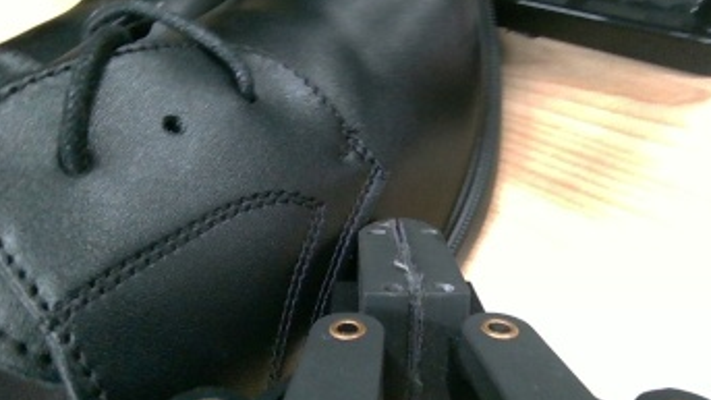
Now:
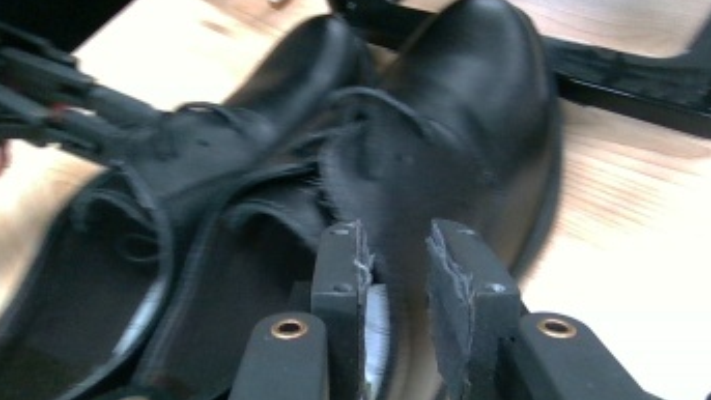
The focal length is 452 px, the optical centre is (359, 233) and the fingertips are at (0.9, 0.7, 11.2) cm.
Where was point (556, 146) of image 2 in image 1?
[491, 96]
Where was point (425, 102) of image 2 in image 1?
[283, 36]
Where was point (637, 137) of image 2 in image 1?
[605, 79]
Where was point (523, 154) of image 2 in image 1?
[435, 112]
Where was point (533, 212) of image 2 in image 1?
[454, 192]
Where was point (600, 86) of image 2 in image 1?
[556, 7]
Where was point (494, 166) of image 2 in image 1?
[380, 132]
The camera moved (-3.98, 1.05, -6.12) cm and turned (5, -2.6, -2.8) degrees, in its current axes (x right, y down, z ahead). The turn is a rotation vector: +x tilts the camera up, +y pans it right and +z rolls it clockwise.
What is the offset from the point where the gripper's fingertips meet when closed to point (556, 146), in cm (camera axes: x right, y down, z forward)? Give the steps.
In image 1: (491, 96)
Lens distortion: small
Without the rotation = (491, 96) rotated by (-5, 2.6, 2.8) degrees = (516, 143)
Parallax in x = 516 - 556 = -40 px
Pixels from centre = 516 - 359 = 157 px
Depth = (focal length × move right - pixels from centre × move ahead) / parallax = (452 × (-3.98) - 157 × (-6.12)) / (-40) = (-1798.96 - (-960.84)) / (-40) = -838.12 / (-40) = 21.0 cm
Right of the camera = (x - centre x) × depth / focal length = (556 - 359) × 21.0 / 452 = 9.2 cm
Down from the camera = (y - centre y) × depth / focal length = (146 - 233) × 21.0 / 452 = -4.0 cm
From the fingertips = (right, down, depth) - fingertips = (9.2, -4.0, 21.0) - (0.9, 0.7, 11.2) = (8.3, -4.7, 9.8) cm
Would closing now pinch that exact spot? no
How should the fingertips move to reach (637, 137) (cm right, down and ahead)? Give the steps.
In image 1: (605, 79)
Lens distortion: small
Without the rotation = (605, 79) rotated by (-5, 2.6, 2.8) degrees = (632, 131)
Parallax in y = 131 - 137 = -6 px, too small to triangulate
Depth ≈ 21.7 cm
Right of the camera ≈ 13.5 cm
Down from the camera ≈ -4.6 cm
From the fingertips = (right, down, depth) - fingertips = (13.5, -4.6, 21.7) - (0.9, 0.7, 11.2) = (12.6, -5.3, 10.5) cm
Would closing now pinch that exact spot? no
